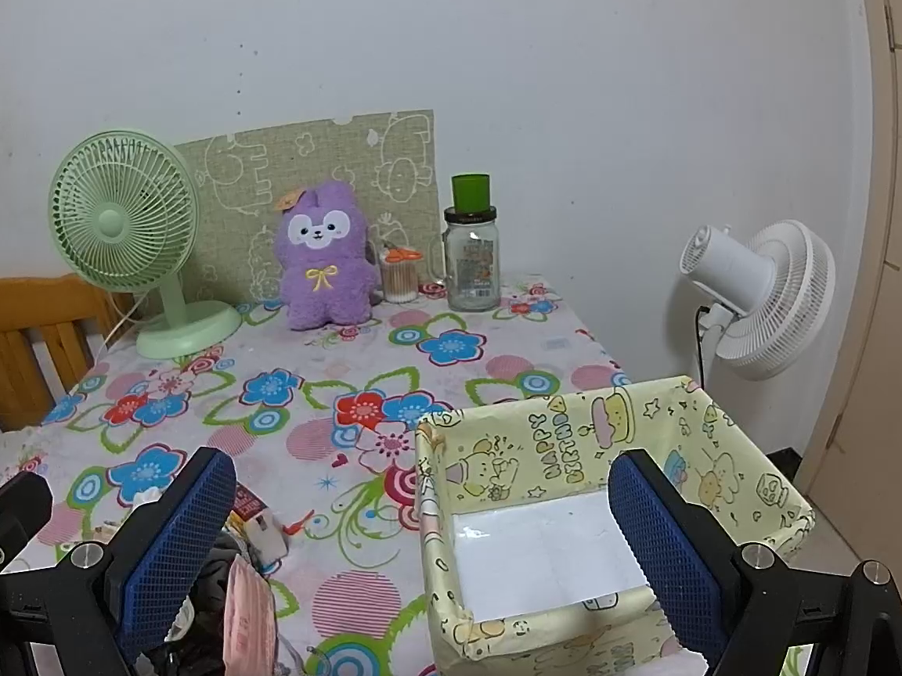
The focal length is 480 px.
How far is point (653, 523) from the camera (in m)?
0.086
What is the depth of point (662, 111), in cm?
70.6
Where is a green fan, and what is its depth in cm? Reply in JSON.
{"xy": [121, 191], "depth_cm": 48.1}
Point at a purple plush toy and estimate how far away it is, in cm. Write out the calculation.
Location: (330, 279)
Opposite edges: (279, 260), (364, 250)
Size in the image = sqrt((364 - 279)^2 + (260 - 250)^2) = 86 px
Real size: about 12.3 cm
Depth = focal length * real size / size in the image = 480 * 12.3 / 86 = 68.7 cm
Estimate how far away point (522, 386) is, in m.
0.489
